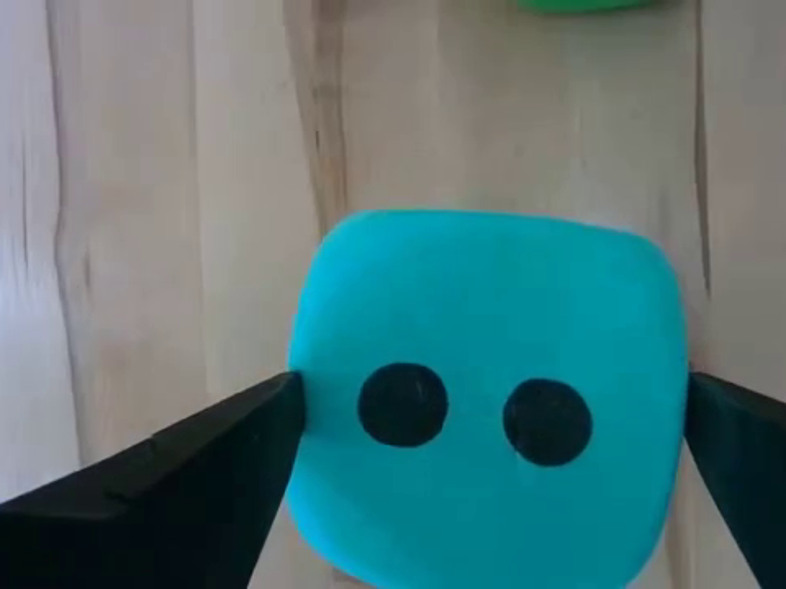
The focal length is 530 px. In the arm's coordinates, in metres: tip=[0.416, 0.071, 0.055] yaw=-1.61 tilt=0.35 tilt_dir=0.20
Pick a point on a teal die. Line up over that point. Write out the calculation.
Teal die: pixel (490, 328)
Going straight down, the gripper lands at: (495, 391)
Error right in the image ≈ -0.001 m
Error up in the image ≈ 0.013 m
Image right, in the arm's axes = (cos(yaw), sin(yaw)) = (cos(-1.61), sin(-1.61)) = (-0.039, -0.999)
Image up, in the arm's axes = (-sin(yaw), cos(yaw)) = (0.999, -0.039)
Move = error right * image right + error up * image up = -0.001 * (-0.039, -0.999) + 0.013 * (0.999, -0.039) = (0.013, 0.000) m
Target = tip + move = (0.416, 0.071) + (0.013, 0.000) = (0.429, 0.071) m
Distance to move = sqrt(0.013^2 + 0.000^2) = 0.013 m
Already lined up (within 0.02 m)? 0.013 < 0.02, so yes
